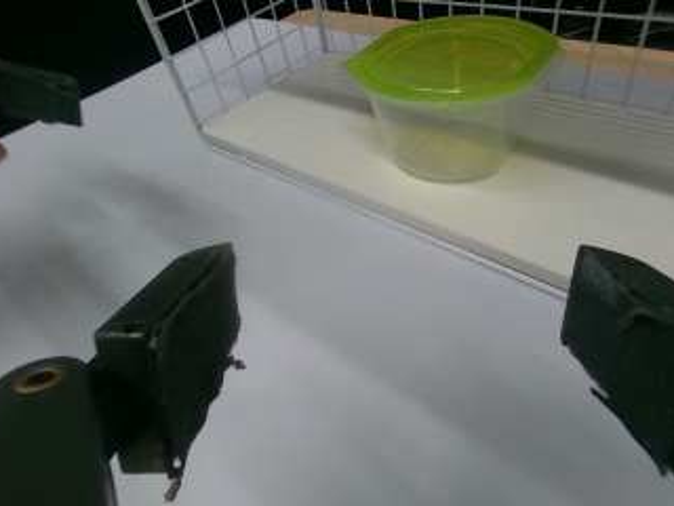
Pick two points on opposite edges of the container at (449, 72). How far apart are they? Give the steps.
Actual span ≈ 10.0 cm
Edges: (383, 132), (557, 41)
Span in the image = sqrt((557 - 383)^2 + (132 - 41)^2) = 196 px
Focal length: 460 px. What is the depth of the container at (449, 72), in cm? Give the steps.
Depth = focal length * actual span / span in the image = 460 * 10.0 / 196 = 23.5 cm
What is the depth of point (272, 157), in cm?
31.7
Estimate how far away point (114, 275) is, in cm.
27.7
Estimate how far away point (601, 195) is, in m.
0.239
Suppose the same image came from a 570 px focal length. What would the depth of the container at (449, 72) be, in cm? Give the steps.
Depth = focal length * actual span / span in the image = 570 * 10.0 / 196 = 29.1 cm
